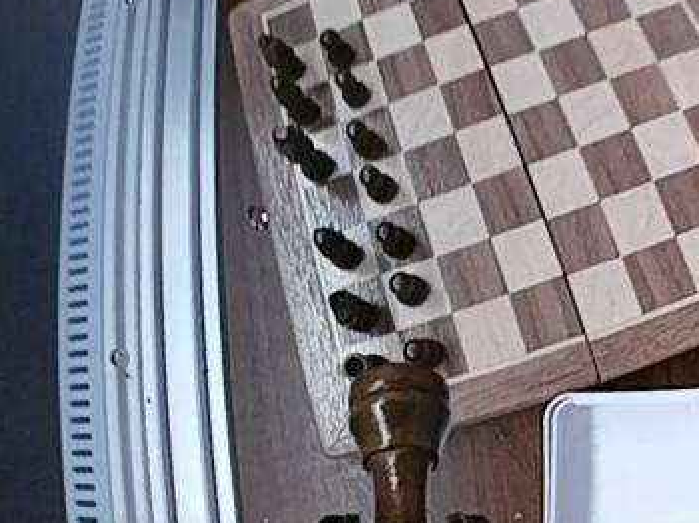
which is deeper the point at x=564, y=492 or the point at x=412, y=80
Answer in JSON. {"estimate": "point at x=412, y=80"}
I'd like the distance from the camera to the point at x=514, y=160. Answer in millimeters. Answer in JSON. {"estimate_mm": 339}
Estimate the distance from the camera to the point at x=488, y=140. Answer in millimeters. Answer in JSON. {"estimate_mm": 346}
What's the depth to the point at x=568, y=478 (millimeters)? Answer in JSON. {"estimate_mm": 317}
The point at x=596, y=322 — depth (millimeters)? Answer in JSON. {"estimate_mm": 309}
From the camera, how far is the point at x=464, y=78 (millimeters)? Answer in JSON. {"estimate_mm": 357}
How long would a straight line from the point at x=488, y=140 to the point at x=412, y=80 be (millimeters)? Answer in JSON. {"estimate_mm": 57}
